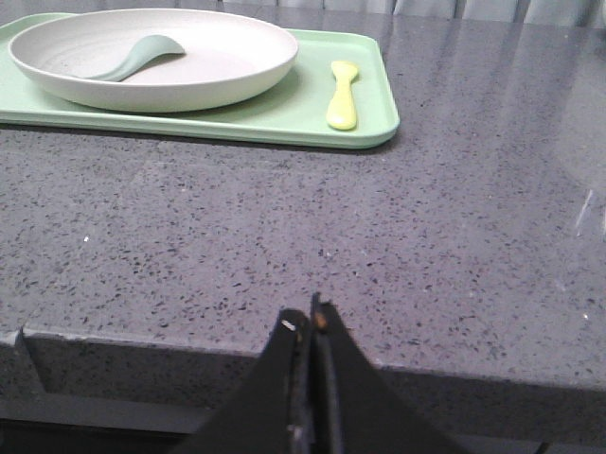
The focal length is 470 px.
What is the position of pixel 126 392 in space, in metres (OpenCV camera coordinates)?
(-0.069, 0.070, 0.186)

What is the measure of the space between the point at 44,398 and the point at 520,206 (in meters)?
0.253

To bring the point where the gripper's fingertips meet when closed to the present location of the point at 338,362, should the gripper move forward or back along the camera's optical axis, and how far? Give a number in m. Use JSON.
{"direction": "back", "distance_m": 0.031}

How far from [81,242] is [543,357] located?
20.4 cm

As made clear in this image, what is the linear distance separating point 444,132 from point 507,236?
127 mm

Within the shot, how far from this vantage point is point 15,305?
186 mm

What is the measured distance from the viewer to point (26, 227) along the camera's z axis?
22.8cm

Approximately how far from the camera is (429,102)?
1.300ft

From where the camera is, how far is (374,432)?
65 mm

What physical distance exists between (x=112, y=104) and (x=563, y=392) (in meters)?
0.296

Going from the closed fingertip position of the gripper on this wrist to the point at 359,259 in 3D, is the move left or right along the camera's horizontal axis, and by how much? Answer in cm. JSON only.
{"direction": "right", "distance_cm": 2.5}

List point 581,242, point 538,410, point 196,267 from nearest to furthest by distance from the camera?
point 538,410, point 196,267, point 581,242

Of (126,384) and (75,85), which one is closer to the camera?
(126,384)

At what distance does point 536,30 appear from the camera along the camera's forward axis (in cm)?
64.6

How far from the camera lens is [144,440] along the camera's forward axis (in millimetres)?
201

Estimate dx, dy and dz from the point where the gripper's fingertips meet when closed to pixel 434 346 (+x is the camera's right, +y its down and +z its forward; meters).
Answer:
(0.049, 0.018, 0.064)

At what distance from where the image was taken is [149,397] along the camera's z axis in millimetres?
187

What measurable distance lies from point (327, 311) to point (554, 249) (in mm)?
174

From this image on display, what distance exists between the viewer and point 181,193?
0.853 ft

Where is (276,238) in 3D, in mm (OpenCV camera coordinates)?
(-12, 11, 230)

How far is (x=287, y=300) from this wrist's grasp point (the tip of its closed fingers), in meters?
0.080

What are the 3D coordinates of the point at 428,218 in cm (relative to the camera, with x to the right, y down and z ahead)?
(7.0, 0.1, 25.2)

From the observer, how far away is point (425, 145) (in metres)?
0.327

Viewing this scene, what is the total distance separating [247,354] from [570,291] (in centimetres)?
14.6

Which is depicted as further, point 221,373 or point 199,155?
point 199,155

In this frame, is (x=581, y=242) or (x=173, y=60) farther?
(x=173, y=60)

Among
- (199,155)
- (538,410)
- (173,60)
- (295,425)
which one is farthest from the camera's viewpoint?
(173,60)
